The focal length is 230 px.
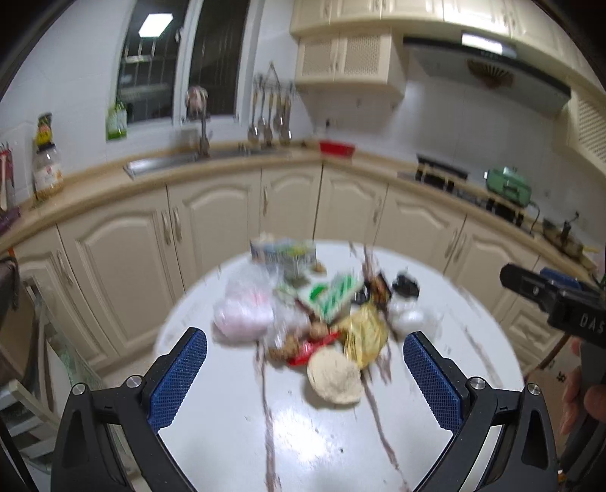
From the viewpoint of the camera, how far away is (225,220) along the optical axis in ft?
3.21

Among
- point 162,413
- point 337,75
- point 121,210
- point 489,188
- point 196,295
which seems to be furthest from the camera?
point 337,75

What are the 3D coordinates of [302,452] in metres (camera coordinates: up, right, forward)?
(-0.147, -0.003, 0.158)

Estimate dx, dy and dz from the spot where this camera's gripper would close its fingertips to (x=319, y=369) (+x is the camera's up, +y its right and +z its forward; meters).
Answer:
(-0.060, 0.013, 0.088)

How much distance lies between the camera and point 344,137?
1.63 metres

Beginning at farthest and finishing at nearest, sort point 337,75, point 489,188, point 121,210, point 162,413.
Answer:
point 337,75, point 489,188, point 121,210, point 162,413

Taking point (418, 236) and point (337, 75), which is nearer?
point (418, 236)

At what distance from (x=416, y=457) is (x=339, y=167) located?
1.16 metres

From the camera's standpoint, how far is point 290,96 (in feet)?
4.95

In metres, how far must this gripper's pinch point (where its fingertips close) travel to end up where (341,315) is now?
0.17

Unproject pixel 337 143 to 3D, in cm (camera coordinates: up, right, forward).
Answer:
(76.4, 19.0, 133.4)

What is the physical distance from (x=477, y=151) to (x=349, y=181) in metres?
0.87

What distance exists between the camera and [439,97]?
107.1 cm

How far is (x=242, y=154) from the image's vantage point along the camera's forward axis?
1027mm

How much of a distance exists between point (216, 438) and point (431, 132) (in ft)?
5.57

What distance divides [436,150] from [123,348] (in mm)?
2014

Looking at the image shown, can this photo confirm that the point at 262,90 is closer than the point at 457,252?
No

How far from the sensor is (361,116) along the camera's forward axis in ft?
4.86

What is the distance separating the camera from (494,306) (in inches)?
31.55

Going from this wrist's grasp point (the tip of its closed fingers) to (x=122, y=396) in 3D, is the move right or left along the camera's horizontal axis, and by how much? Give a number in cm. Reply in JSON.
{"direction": "left", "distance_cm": 5.9}

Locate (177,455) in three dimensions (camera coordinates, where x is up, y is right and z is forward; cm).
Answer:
(-15.0, -10.4, 13.3)

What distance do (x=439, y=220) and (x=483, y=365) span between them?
77.7 centimetres

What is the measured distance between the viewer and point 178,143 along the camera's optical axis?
1134mm

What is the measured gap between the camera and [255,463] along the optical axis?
144 millimetres

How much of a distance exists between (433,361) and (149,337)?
1165mm

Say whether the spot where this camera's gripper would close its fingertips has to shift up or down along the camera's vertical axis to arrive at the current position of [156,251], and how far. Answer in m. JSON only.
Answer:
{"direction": "up", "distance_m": 0.105}

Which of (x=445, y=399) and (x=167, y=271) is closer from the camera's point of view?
(x=445, y=399)
